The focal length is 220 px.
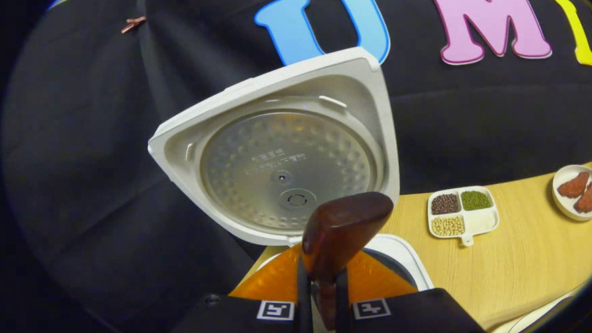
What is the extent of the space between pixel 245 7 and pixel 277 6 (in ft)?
0.307

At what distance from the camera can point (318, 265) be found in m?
0.095

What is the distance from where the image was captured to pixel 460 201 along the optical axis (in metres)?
0.375

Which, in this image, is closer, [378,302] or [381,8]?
[378,302]

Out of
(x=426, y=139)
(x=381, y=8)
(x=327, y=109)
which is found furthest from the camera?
(x=426, y=139)

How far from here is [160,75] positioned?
574mm

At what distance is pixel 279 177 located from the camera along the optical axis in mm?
222

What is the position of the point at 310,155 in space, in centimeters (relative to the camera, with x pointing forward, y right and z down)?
(20.2, 1.3, -1.2)

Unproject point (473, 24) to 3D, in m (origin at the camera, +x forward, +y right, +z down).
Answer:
(0.245, 0.390, -0.354)

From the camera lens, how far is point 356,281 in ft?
0.297

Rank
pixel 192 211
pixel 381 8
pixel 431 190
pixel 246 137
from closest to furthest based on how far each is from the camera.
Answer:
pixel 246 137 → pixel 381 8 → pixel 431 190 → pixel 192 211

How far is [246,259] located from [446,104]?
41.39 inches

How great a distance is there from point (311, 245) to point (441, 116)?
1.646 ft

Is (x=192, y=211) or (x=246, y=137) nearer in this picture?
(x=246, y=137)

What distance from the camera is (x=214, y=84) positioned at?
561 mm

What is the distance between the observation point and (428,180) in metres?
0.527

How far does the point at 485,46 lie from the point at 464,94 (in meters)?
0.158

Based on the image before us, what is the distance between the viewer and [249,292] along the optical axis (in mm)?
84

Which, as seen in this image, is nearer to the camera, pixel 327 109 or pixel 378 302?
pixel 378 302

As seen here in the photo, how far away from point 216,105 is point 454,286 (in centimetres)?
43.7

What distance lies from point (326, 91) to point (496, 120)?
0.524 meters

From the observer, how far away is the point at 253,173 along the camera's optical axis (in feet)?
0.720

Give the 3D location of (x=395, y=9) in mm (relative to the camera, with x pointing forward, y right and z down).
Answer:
(308, 206, -384)
